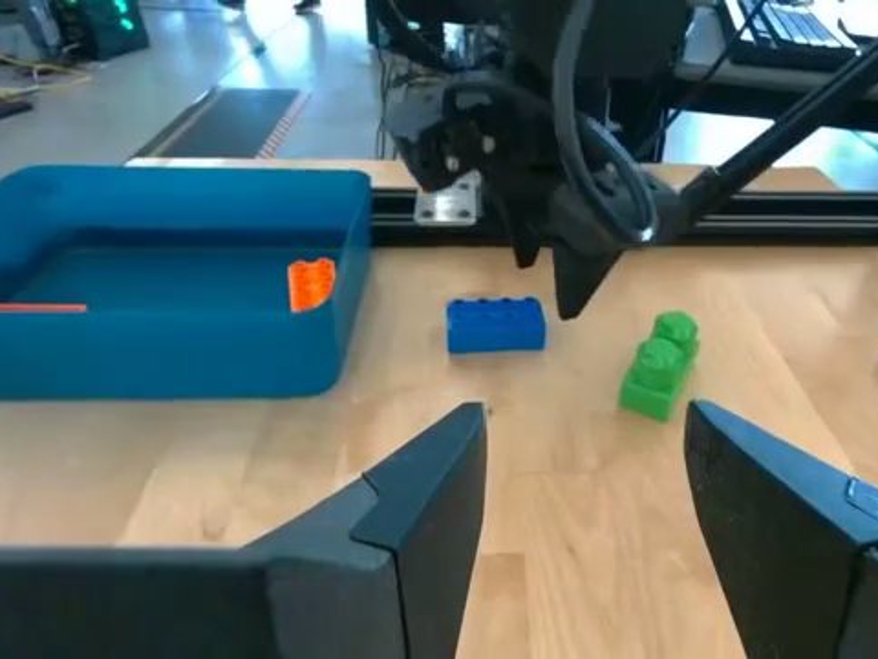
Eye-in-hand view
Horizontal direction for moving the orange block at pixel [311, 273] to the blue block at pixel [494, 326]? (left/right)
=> right
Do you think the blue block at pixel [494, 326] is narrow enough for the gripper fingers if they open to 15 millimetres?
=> No
